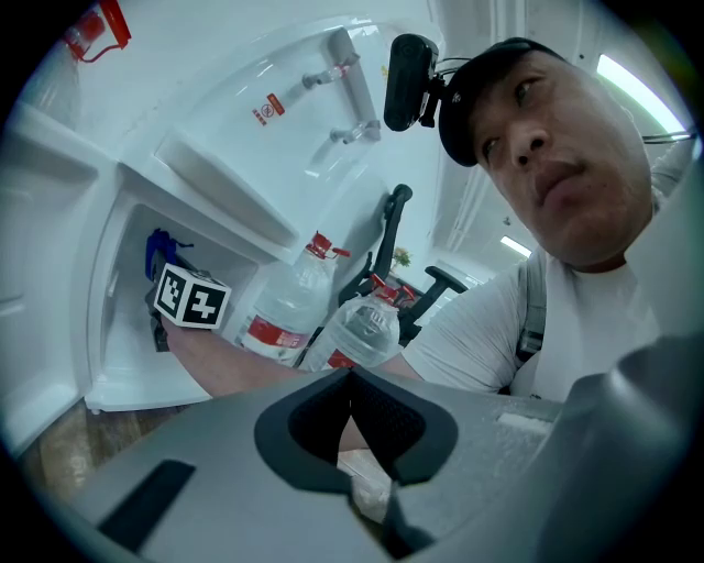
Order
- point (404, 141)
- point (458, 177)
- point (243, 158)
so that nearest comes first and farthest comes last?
point (243, 158), point (404, 141), point (458, 177)

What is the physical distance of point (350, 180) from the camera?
0.318m

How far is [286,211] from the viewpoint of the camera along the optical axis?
0.256m

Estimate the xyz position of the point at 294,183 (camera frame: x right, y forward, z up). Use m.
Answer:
(-0.095, 0.243, 0.161)

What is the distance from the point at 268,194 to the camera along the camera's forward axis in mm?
218

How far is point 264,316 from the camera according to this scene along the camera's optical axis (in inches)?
14.82

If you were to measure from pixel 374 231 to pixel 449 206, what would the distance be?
116.18 inches

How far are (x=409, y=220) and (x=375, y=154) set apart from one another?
3.428 ft

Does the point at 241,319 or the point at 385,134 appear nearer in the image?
the point at 241,319

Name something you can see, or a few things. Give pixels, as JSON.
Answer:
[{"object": "cloth", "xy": [163, 240]}, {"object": "cabinet", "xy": [122, 353]}]

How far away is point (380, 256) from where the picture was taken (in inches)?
33.39

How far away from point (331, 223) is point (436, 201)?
2.286m

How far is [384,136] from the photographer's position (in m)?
0.732

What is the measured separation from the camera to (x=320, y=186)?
0.284 metres

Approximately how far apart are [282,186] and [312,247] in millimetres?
252

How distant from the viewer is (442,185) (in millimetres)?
2200

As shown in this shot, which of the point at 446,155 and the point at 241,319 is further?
the point at 446,155

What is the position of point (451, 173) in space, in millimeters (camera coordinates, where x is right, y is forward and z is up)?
(1683, 2260, 1813)
